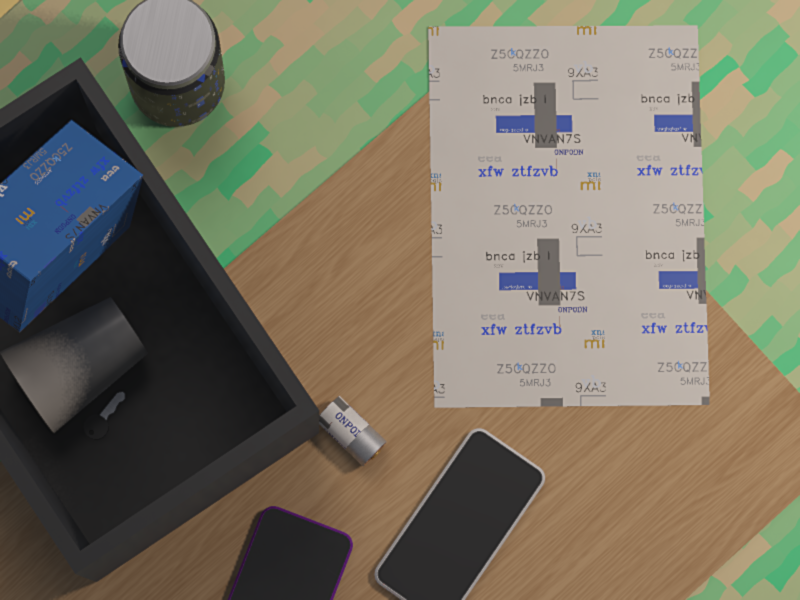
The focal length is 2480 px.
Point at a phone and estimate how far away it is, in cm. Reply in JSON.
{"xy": [461, 521], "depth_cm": 186.3}
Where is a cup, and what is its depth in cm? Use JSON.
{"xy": [74, 361], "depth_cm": 180.9}
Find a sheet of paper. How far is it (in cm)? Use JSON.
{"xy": [567, 216], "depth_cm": 190.8}
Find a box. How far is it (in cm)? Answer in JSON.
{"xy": [59, 219], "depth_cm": 169.3}
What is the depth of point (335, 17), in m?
1.93
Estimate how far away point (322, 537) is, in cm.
185.8
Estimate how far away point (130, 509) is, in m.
1.86
